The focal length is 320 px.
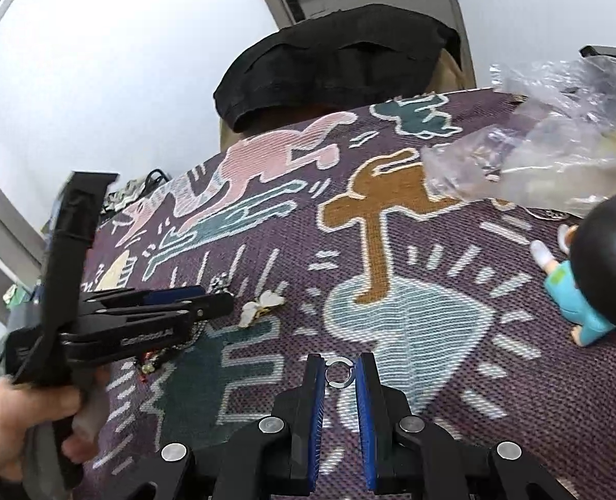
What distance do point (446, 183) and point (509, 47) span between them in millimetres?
1200

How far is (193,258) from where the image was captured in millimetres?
349

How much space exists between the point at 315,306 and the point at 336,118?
296 millimetres

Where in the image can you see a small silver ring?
(338, 373)

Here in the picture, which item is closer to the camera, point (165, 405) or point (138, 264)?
point (165, 405)

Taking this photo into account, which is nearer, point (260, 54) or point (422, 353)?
point (422, 353)

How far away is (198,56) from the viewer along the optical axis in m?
1.396

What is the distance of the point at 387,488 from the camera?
2.22 inches

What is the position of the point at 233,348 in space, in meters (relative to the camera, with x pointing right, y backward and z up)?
(-0.058, -0.233, -0.075)

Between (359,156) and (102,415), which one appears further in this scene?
(359,156)

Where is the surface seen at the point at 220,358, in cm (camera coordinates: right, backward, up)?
(-6.9, -23.1, -8.3)

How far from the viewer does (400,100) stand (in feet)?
1.295

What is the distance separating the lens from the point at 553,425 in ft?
0.342

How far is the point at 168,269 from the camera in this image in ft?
1.180

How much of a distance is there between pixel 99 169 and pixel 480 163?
2.338 m

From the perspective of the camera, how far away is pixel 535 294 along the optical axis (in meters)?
0.160

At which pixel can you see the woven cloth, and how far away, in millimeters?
(436, 289), 194 millimeters

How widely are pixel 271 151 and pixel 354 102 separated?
0.207 metres

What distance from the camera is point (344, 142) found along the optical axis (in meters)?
0.397
